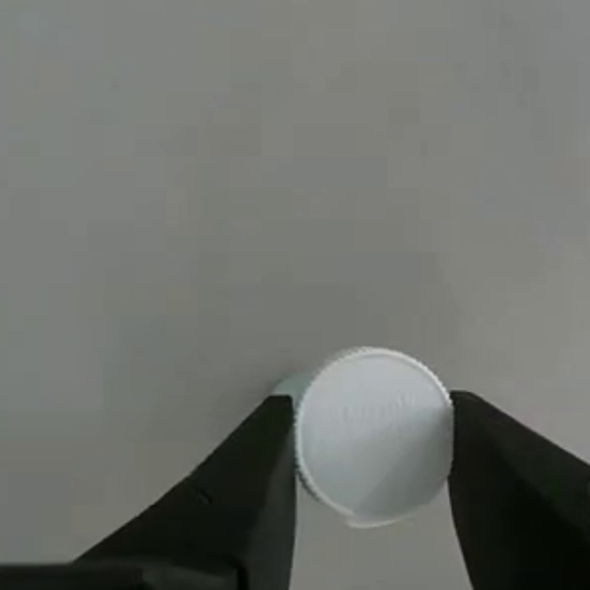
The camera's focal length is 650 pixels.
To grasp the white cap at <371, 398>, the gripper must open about one inch.
